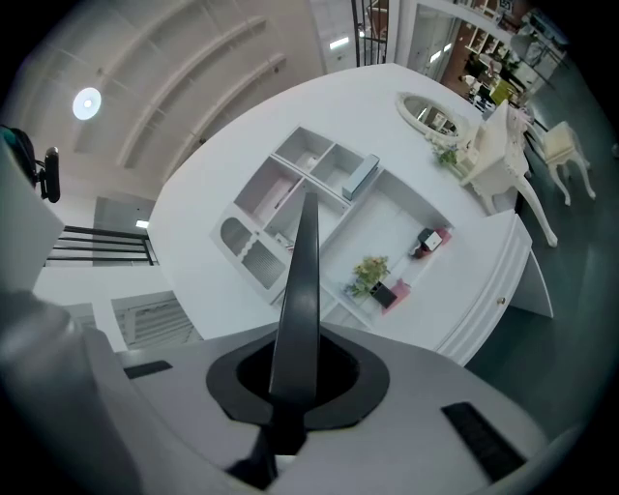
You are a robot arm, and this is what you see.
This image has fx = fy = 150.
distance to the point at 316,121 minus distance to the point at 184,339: -1.35m
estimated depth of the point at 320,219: 1.00m
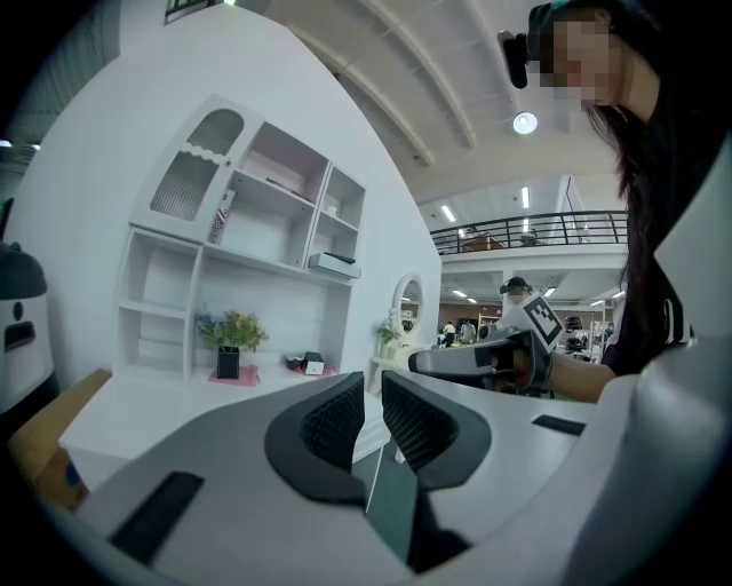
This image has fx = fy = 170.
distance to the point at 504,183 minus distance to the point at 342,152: 2.40m
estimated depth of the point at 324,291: 1.08m
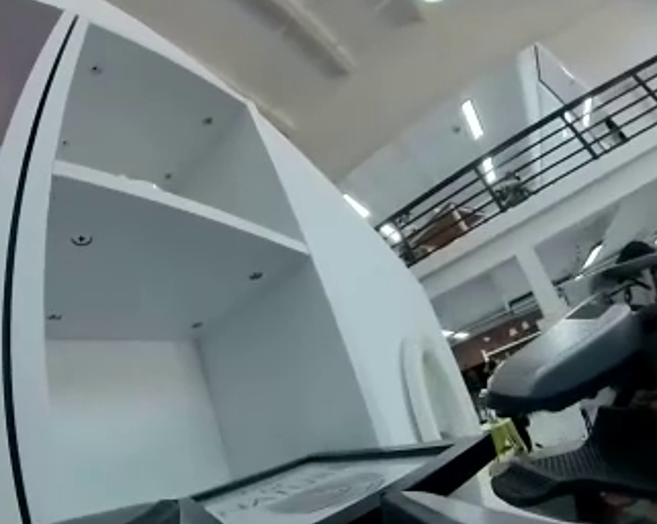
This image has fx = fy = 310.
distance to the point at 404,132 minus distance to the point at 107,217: 4.92m
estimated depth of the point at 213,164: 0.51m
